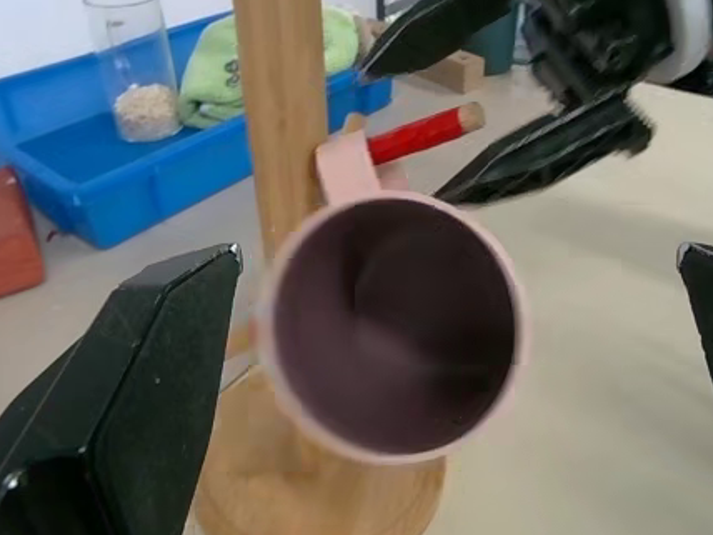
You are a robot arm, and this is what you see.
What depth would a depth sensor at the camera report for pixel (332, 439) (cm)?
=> 19.8cm.
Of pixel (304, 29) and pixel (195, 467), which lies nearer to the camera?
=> Pixel (195, 467).
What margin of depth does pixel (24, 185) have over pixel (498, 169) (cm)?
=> 26.7cm.
